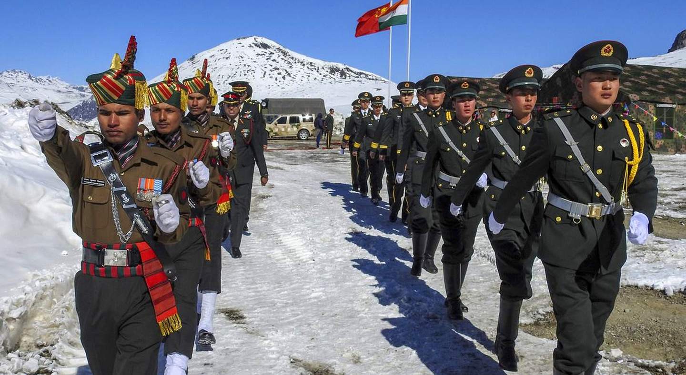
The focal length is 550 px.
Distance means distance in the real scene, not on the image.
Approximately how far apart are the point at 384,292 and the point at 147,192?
3.88m

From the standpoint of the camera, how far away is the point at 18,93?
24.1m

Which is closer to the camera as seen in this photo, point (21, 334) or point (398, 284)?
point (21, 334)

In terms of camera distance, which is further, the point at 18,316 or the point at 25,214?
the point at 25,214

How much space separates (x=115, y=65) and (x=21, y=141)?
825 centimetres

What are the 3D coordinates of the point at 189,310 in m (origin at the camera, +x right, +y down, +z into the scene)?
(-1.01, 0.81, 3.65)

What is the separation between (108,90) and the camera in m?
2.72

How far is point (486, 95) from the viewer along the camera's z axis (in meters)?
24.1

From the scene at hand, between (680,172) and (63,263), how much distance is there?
16.3 meters

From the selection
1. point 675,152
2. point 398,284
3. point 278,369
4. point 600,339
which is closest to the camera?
point 600,339

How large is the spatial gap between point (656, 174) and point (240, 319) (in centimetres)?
1433

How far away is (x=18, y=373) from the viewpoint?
157 inches

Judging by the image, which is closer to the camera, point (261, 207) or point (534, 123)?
point (534, 123)

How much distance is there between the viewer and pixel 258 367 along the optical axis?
432cm

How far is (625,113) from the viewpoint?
387 cm

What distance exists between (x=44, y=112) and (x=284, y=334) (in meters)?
3.25

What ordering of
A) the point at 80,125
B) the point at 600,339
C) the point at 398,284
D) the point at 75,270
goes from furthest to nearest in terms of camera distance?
the point at 80,125 > the point at 398,284 > the point at 75,270 > the point at 600,339

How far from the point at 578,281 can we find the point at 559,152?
77cm

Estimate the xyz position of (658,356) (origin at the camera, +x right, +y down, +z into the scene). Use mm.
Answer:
(2442, 1310, 4281)

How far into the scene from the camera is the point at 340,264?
7418 mm

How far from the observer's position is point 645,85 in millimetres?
23172

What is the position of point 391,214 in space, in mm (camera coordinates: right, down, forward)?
(843, 478, 9648)

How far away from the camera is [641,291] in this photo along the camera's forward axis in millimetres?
5766
